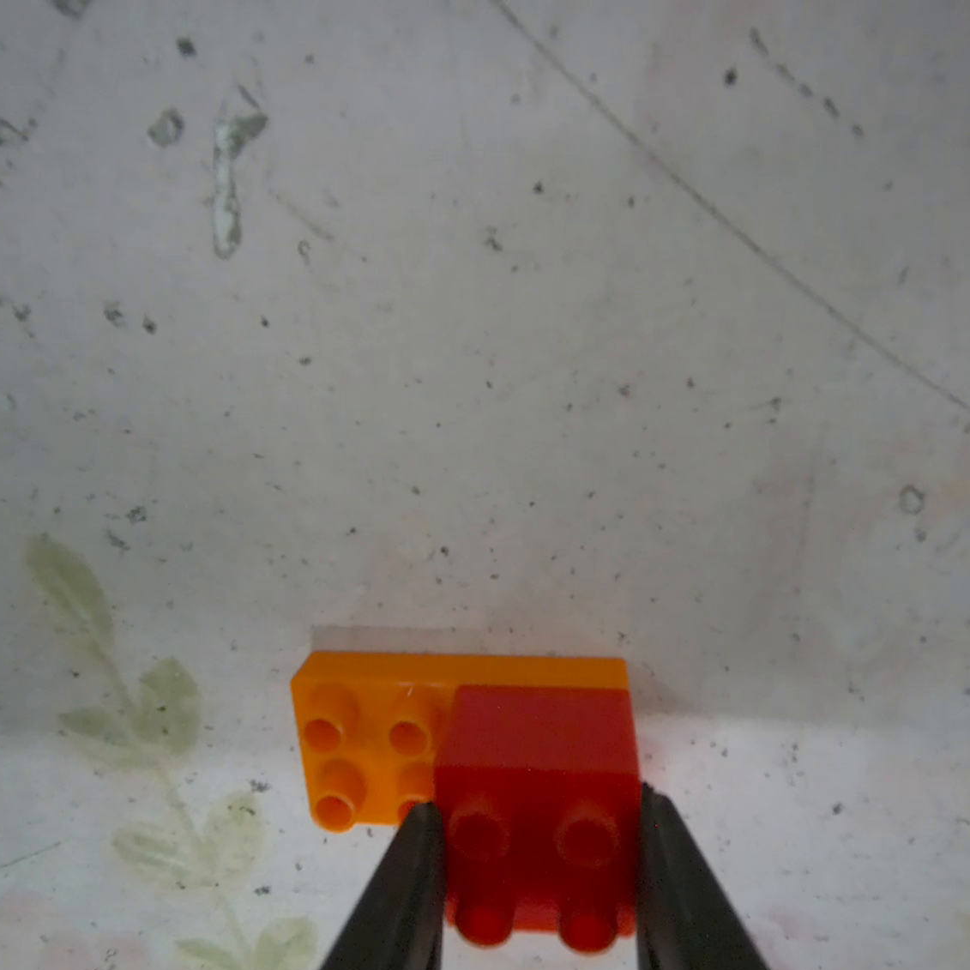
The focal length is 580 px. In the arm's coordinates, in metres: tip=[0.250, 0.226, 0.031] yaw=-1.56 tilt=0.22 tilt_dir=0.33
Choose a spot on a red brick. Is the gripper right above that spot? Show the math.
Red brick: pixel (535, 750)
Going straight down, the gripper lands at: (534, 832)
Error right in the image ~ 0.000 m
Error up in the image ~ 0.015 m
Image right, in the arm's axes = (cos(yaw), sin(yaw)) = (cos(-1.56), sin(-1.56)) = (0.011, -1.000)
Image up, in the arm's axes = (-sin(yaw), cos(yaw)) = (1.000, 0.011)
Move = error right * image right + error up * image up = 0.000 * (0.011, -1.000) + 0.015 * (1.000, 0.011) = (0.015, 0.000) m
Target = tip + move = (0.250, 0.226) + (0.015, 0.000) = (0.265, 0.226) m
Length of the move = sqrt(0.015**2 + 0.000**2) = 0.015 m
Lined up (within 0.02 m)? 0.015 < 0.02, so yes
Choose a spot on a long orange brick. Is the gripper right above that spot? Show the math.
Long orange brick: pixel (365, 739)
Going straight down, the gripper lands at: (534, 832)
Error right in the image ~ -0.033 m
Error up in the image ~ 0.004 m
Image right, in the arm's axes = (cos(yaw), sin(yaw)) = (cos(-1.56), sin(-1.56)) = (0.011, -1.000)
Image up, in the arm's axes = (-sin(yaw), cos(yaw)) = (1.000, 0.011)
Move = error right * image right + error up * image up = -0.033 * (0.011, -1.000) + 0.004 * (1.000, 0.011) = (0.004, 0.033) m
Target = tip + move = (0.250, 0.226) + (0.004, 0.033) = (0.254, 0.259) m
Length of the move = sqrt(0.004**2 + 0.033**2) = 0.033 m
Lined up (within 0.02 m)? 0.033 >= 0.02, so no
